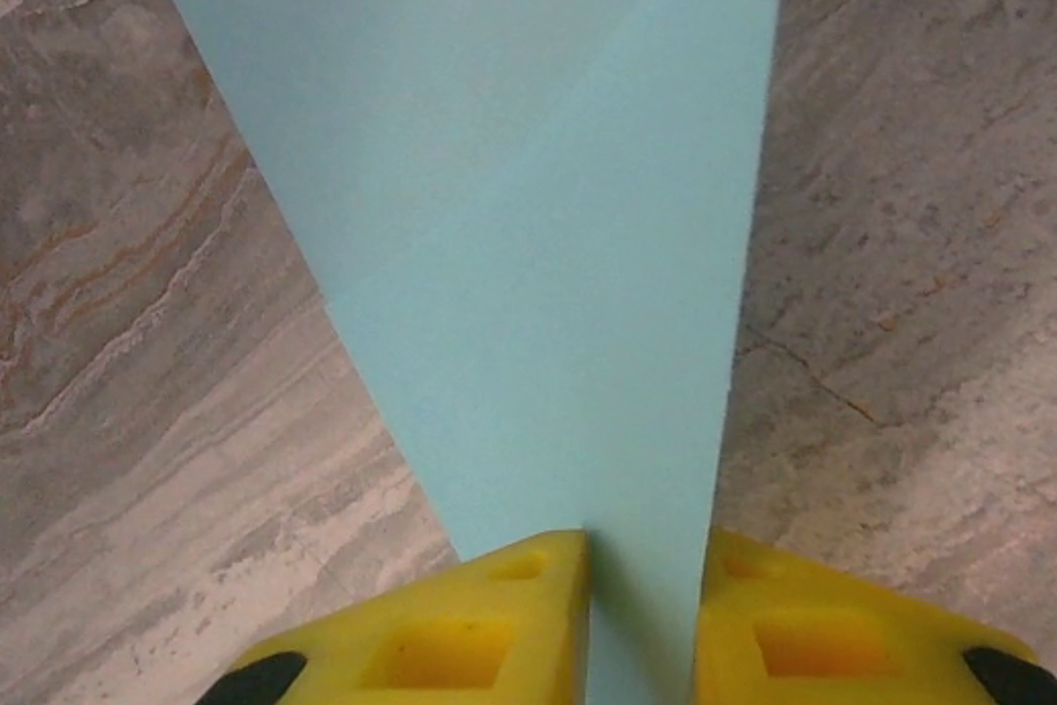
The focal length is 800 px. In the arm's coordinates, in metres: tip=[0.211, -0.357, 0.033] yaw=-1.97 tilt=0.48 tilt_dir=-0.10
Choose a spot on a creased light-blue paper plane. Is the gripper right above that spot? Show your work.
Creased light-blue paper plane: pixel (478, 9)
Going straight down, the gripper lands at: (629, 573)
Offset right in the image ≈ -0.022 m
Offset up in the image ≈ 0.071 m
Image right, in the arm's axes = (cos(yaw), sin(yaw)) = (cos(-1.97), sin(-1.97)) = (-0.389, -0.921)
Image up, in the arm's axes = (-sin(yaw), cos(yaw)) = (0.921, -0.389)
Move = offset right × image right + offset up × image up = -0.022 × (-0.389, -0.921) + 0.071 × (0.921, -0.389) = (0.074, -0.007) m
Target = tip + move = (0.211, -0.357) + (0.074, -0.007) = (0.285, -0.364) m
Distance to move = √(0.074² + (-0.007)²) = 0.074 m
Lined up (within 0.02 m)? 0.074 ≥ 0.02, so no
